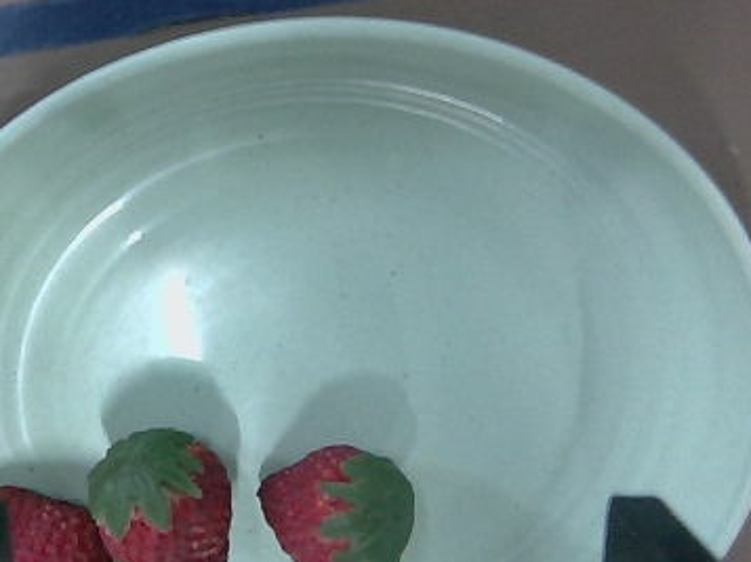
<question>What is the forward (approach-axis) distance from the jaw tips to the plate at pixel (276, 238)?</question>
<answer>5.8 cm.</answer>
